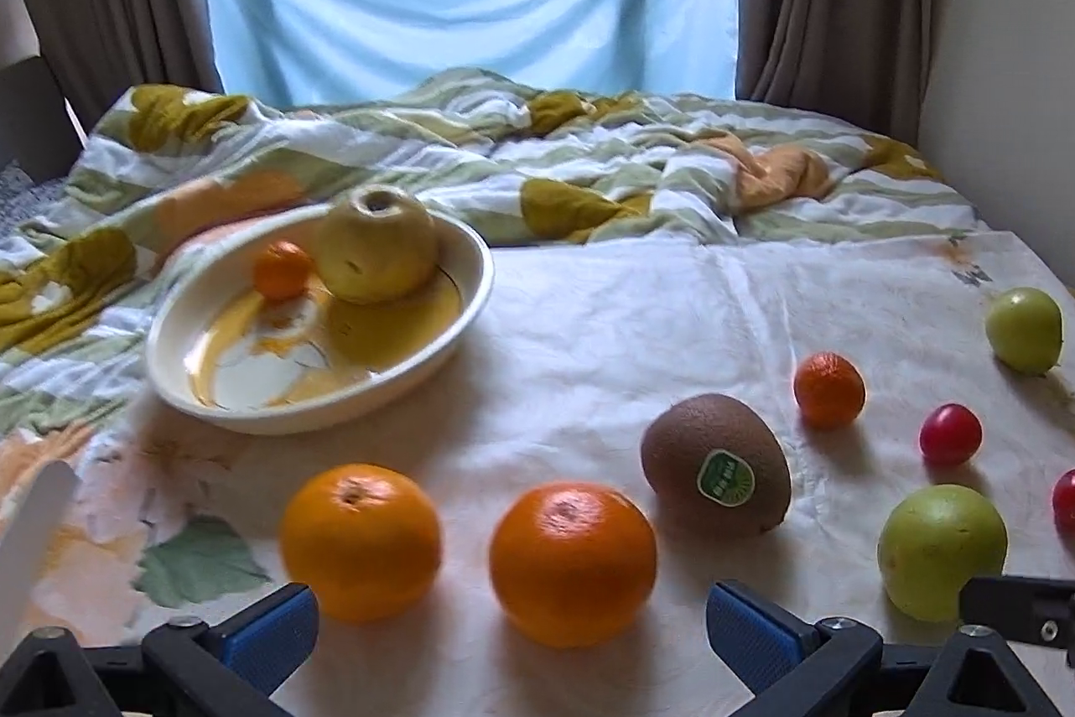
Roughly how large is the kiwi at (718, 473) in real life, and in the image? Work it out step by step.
Real size ≈ 5.7 cm
Edge pixels: (682, 400), (750, 536)
Size in the image = √((750 − 682)² + (536 − 400)²) = 152 px
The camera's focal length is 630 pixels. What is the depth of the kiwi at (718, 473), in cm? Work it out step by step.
Depth = focal length × real size / size in the image = 630 × 5.7 / 152 = 23.6 cm
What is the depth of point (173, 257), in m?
0.79
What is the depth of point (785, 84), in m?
1.17
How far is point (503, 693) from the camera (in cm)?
20.1
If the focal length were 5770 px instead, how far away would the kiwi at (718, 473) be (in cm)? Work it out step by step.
Depth = focal length × real size / size in the image = 5770 × 5.7 / 152 = 216.4 cm
